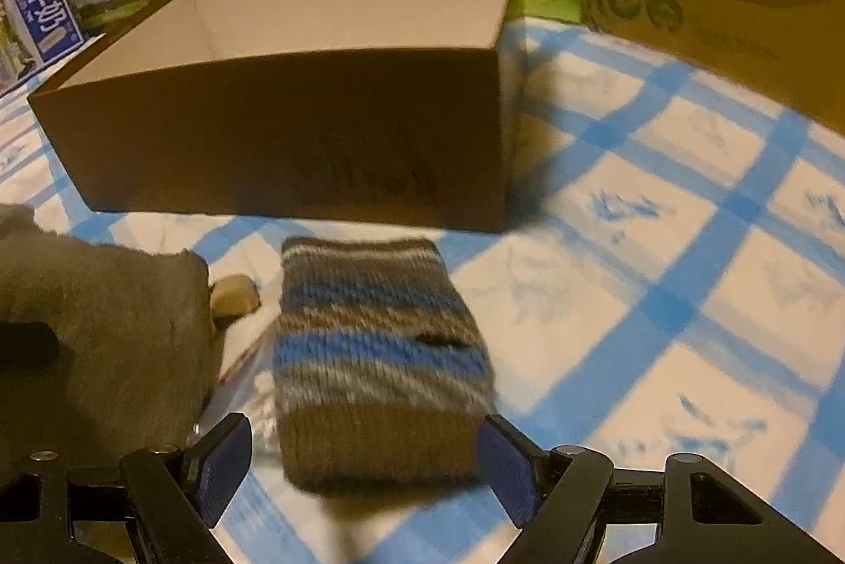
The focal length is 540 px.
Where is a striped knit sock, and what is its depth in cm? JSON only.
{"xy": [384, 377], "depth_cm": 21.0}
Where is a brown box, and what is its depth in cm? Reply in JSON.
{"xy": [339, 85], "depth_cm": 26.1}
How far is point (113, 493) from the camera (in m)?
0.081
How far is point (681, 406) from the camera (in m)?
0.213
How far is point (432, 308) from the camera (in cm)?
24.0
